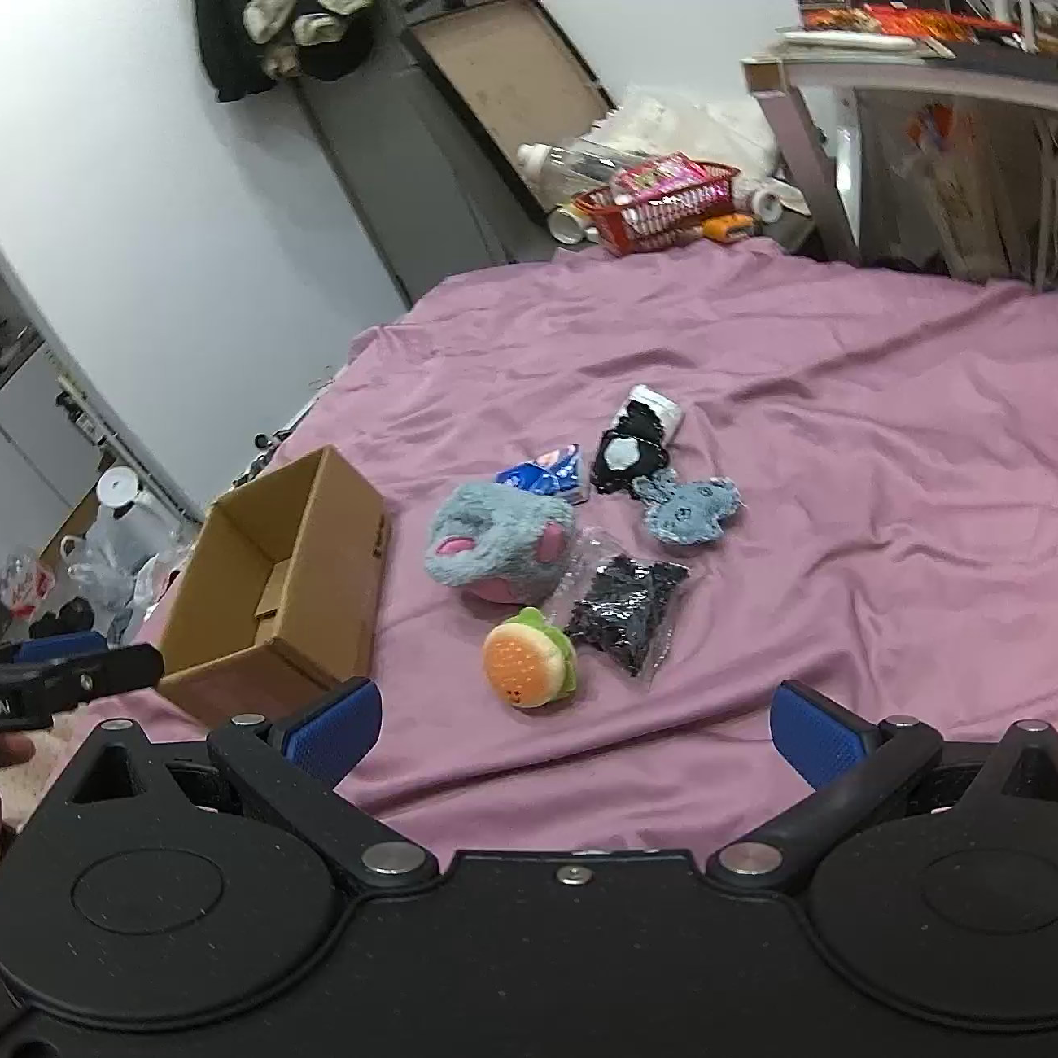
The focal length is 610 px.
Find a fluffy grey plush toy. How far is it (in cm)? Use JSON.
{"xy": [500, 541], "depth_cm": 36.8}
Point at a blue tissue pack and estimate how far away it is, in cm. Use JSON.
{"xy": [554, 472], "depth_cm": 44.4}
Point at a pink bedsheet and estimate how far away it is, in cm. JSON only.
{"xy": [965, 538], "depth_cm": 32.0}
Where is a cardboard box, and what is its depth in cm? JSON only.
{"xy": [301, 534], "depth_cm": 39.8}
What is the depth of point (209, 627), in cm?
45.3
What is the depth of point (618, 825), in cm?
28.5
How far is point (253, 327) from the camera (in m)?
1.437
